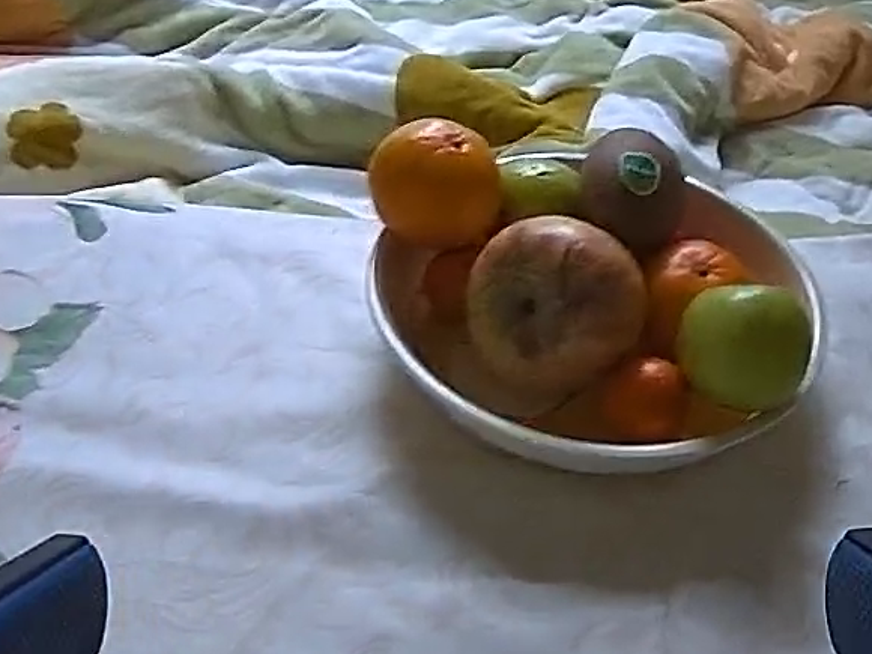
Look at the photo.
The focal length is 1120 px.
If the kiwi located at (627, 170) were turned to face toward the small orange located at (435, 170), which way would it face in the image, right or left?
Options: right | left
=> left
Does moving the small orange located at (435, 170) rightward, as the camera sees it, eat into the gap between it and the green fruit located at (744, 340)?
Options: no | yes
=> yes
Trimming the image from the bottom edge upward, which of the kiwi or the green fruit located at (744, 340) stays visible longer?
Options: the green fruit | the kiwi
=> the kiwi
If the photo is cropped starting at the upper edge, would the small orange located at (435, 170) be removed before the green fruit located at (744, 340)?
Options: yes | no
=> yes
